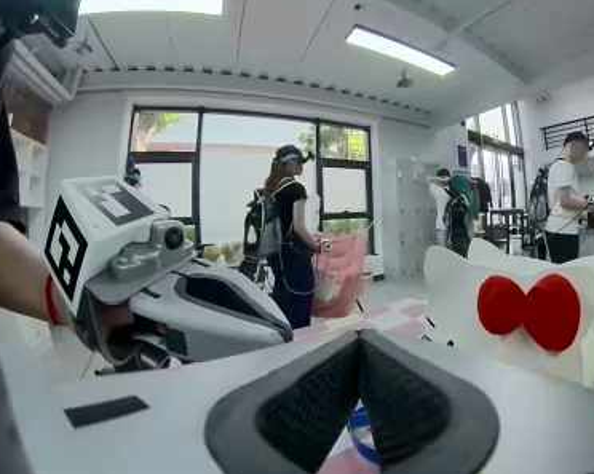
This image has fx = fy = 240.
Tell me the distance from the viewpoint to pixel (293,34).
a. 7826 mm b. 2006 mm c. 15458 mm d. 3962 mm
b. 2006 mm
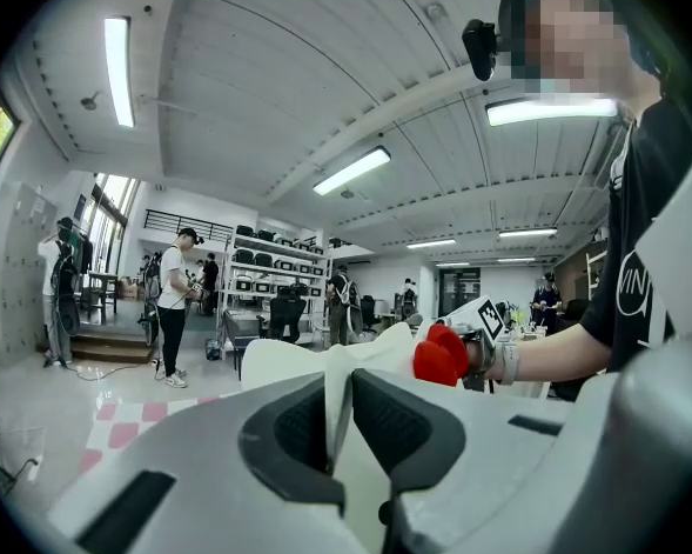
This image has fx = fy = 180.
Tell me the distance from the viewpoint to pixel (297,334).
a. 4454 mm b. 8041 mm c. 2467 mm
c. 2467 mm
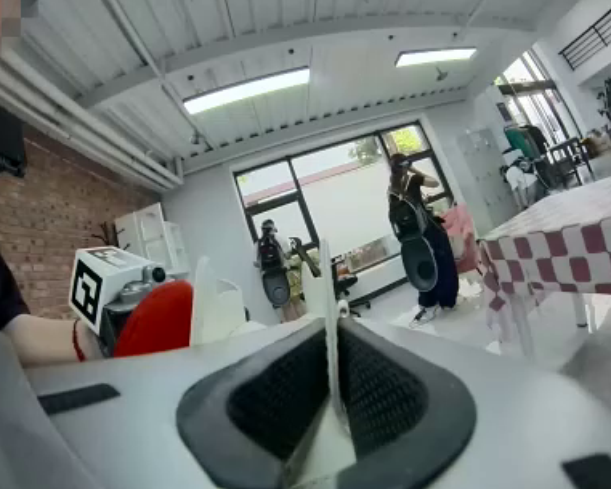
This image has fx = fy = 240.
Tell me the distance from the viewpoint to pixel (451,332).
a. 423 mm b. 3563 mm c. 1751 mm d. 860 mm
c. 1751 mm
